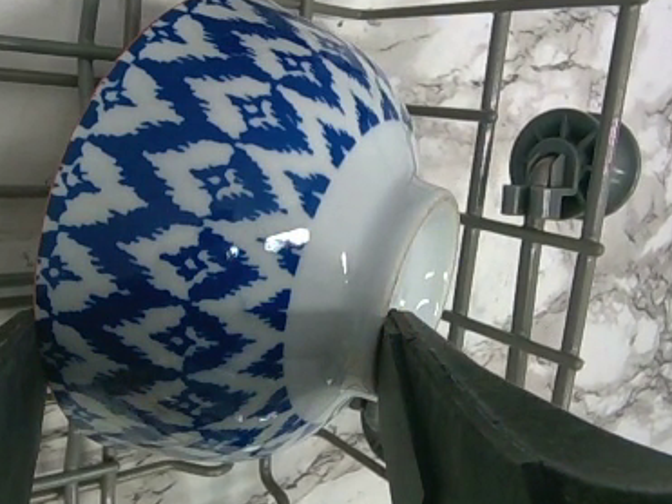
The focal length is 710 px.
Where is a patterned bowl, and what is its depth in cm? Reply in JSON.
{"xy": [240, 222], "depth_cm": 12.5}
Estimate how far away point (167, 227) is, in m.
0.123
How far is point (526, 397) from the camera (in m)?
0.095
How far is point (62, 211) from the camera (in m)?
0.126
